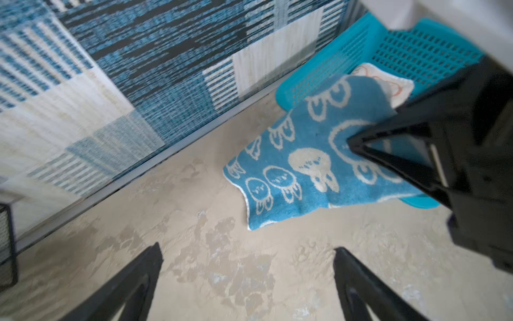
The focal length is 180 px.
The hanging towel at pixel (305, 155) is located 0.13 metres from the end effector's fingertips.
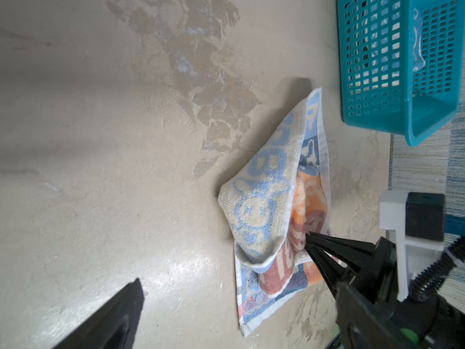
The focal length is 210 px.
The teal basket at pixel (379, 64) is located 0.34 metres from the end effector's fingertips.
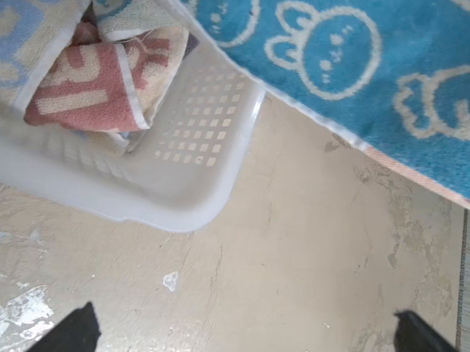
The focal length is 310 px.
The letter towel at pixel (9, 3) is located 0.21 metres from the end effector's fingertips.
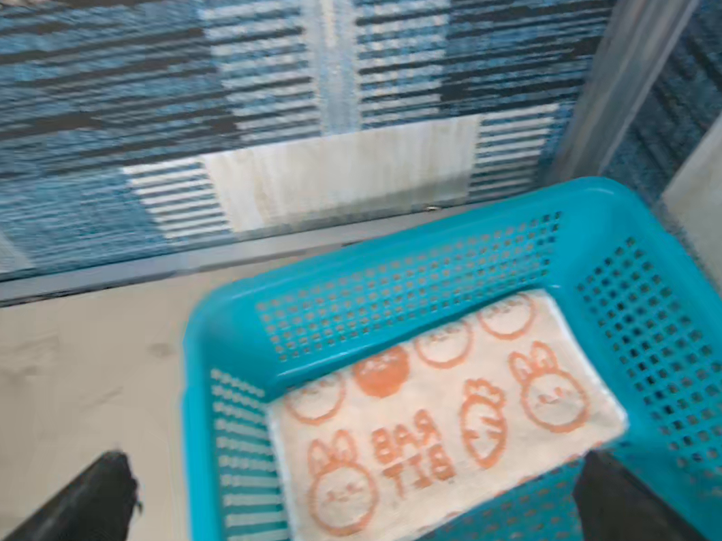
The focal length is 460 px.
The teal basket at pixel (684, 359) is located 0.33 metres from the end effector's fingertips.
